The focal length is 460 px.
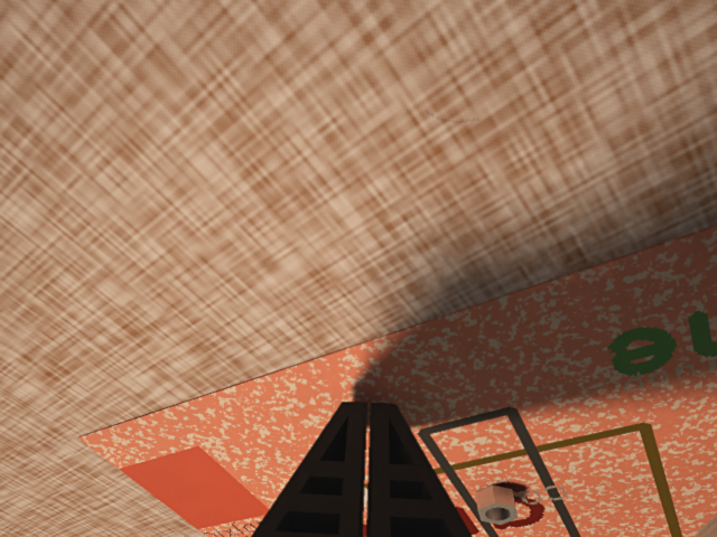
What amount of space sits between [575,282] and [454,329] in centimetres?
2.4

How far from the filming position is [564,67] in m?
0.065

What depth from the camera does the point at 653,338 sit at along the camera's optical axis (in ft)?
0.298

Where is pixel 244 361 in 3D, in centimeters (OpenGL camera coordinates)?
(-2.6, -2.1, -10.4)

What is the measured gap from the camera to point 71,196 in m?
0.083

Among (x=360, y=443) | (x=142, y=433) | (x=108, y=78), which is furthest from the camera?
(x=142, y=433)

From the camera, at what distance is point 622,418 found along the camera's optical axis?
0.344 feet

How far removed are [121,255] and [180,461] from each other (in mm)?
68

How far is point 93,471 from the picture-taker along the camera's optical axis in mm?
136

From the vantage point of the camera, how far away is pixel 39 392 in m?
0.116

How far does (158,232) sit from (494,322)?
6.7 cm

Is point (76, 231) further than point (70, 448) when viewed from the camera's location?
No

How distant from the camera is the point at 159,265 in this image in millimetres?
91

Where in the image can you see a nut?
(496, 499)

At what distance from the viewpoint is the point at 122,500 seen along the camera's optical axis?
0.144 meters

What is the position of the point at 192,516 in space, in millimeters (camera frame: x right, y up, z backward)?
(-52, -78, -145)

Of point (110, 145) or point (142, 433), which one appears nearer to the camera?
point (110, 145)

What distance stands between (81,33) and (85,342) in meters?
0.067
